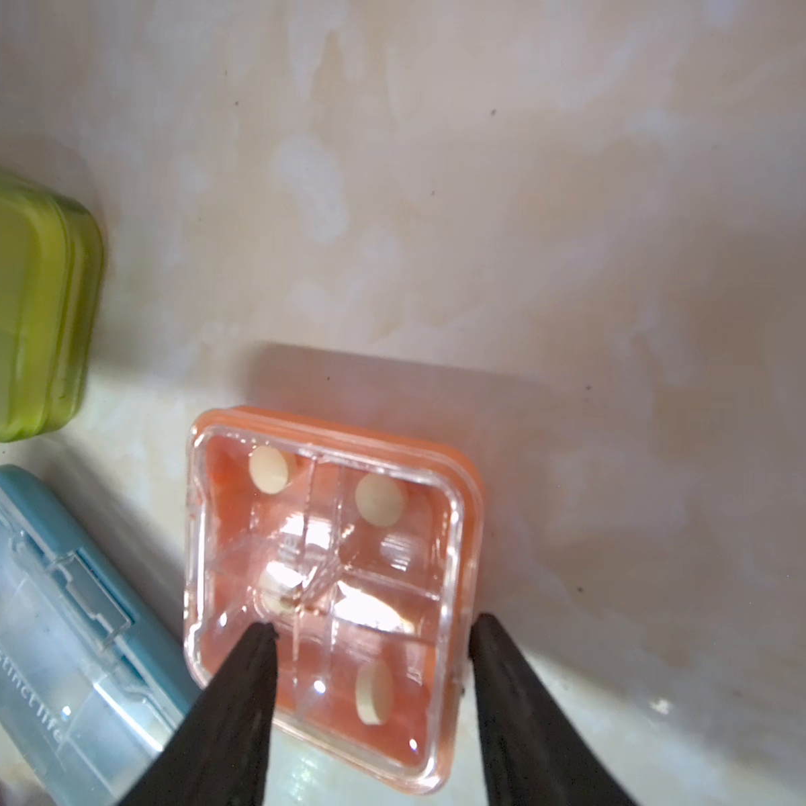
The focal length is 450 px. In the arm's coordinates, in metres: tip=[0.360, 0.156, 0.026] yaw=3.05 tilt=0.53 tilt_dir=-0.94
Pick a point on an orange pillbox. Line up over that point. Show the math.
Orange pillbox: pixel (330, 593)
Where the gripper would land: (379, 651)
Gap right in the image ≈ -0.012 m
Gap up in the image ≈ 0.010 m
Image right, in the arm's axes = (cos(yaw), sin(yaw)) = (cos(3.05), sin(3.05)) = (-0.996, 0.091)
Image up, in the arm's axes = (-sin(yaw), cos(yaw)) = (-0.091, -0.996)
Move = gap right × image right + gap up × image up = -0.012 × (-0.996, 0.091) + 0.010 × (-0.091, -0.996) = (0.011, -0.011) m
New position = tip + move = (0.360, 0.156) + (0.011, -0.011) = (0.371, 0.145) m
Length of the move = √(0.011² + (-0.011)²) = 0.016 m
Lined up before moving (within 0.02 m)? 0.016 < 0.02, so yes
